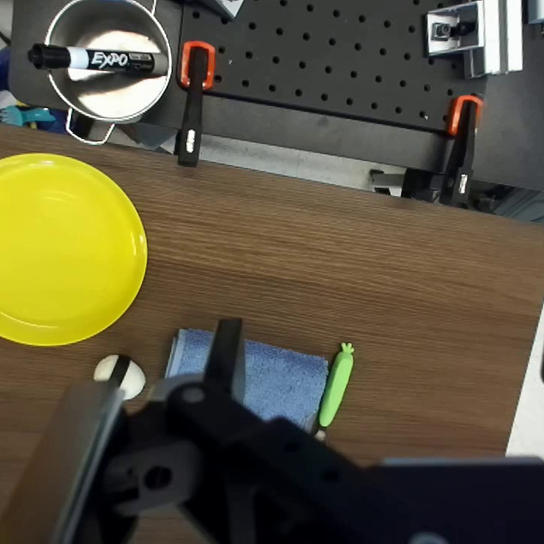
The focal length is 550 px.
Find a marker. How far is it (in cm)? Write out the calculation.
Pixel: (134, 63)
Opposite edges: (28, 55), (167, 65)
Size in pixels = √((167 - 28)² + (65 - 55)²) = 139 px
Actual size ≈ 11.8 cm
Distance = focal length · actual size / size in pixels = 550 · 11.8 / 139 = 46.7 cm
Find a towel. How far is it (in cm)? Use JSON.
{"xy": [285, 375], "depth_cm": 58.6}
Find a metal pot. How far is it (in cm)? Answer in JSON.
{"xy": [97, 23], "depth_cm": 52.2}
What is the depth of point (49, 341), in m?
0.550
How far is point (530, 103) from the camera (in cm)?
60.3
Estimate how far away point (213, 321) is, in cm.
59.2
